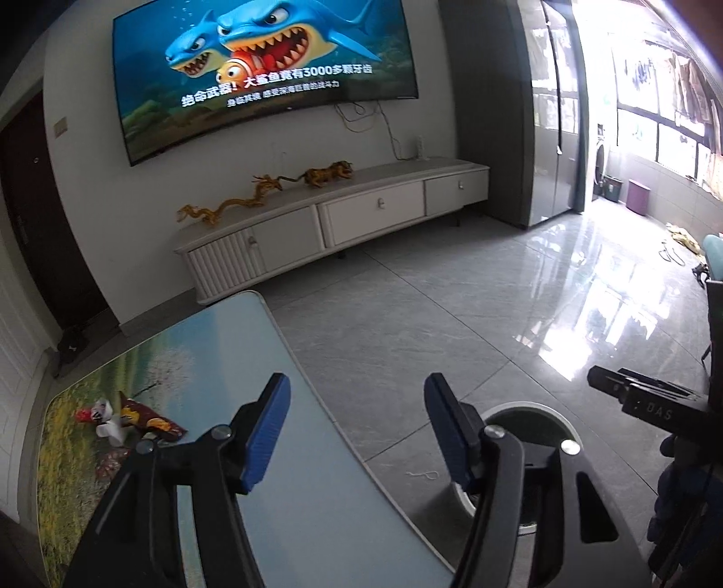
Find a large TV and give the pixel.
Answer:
(267, 68)

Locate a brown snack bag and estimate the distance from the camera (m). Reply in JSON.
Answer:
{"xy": [152, 421], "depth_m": 0.228}

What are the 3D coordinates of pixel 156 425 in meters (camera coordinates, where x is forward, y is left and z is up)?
(0.226, 0.224, -0.134)

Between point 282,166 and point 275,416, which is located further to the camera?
point 282,166

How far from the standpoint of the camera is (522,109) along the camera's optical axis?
42.51 inches

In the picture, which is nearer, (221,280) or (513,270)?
(221,280)

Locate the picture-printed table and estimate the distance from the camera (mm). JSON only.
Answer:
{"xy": [217, 358], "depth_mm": 340}

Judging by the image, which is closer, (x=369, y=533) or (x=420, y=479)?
(x=369, y=533)

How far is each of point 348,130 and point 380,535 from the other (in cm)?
158.6

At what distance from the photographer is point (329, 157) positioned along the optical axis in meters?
1.318

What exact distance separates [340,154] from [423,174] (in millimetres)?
453

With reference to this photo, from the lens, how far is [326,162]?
1.322 m

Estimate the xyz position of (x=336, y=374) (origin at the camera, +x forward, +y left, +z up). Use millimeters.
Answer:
(869, 69, -222)

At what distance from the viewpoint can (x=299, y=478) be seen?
208 millimetres

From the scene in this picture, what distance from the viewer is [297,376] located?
303mm

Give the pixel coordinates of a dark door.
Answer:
(41, 217)

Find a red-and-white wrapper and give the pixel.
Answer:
(93, 414)

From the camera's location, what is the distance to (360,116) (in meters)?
1.270

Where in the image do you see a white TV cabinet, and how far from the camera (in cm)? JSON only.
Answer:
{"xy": [335, 222], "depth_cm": 123.0}

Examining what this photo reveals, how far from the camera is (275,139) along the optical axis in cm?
112.6

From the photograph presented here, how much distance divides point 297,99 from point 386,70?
53.6 cm

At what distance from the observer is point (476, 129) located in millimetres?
1452

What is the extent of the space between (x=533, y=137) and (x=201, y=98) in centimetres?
170.3
